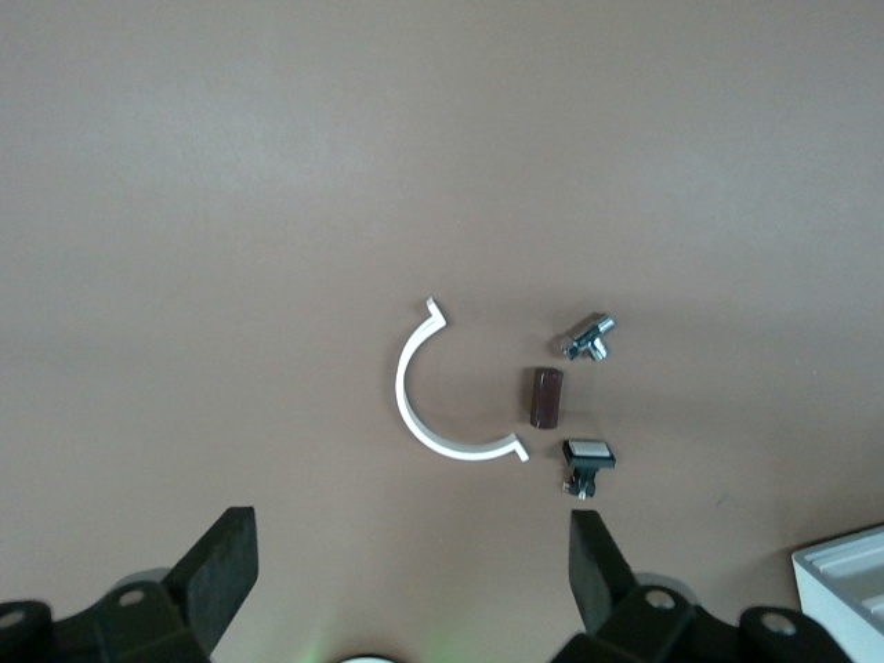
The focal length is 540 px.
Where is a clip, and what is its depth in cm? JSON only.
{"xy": [404, 383], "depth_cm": 56.9}
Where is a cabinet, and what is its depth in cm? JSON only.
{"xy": [843, 578], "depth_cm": 61.2}
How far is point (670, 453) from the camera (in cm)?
60.2
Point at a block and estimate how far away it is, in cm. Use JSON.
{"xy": [547, 395], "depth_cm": 55.7}
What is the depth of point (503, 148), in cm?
52.3
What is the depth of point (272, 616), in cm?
62.9
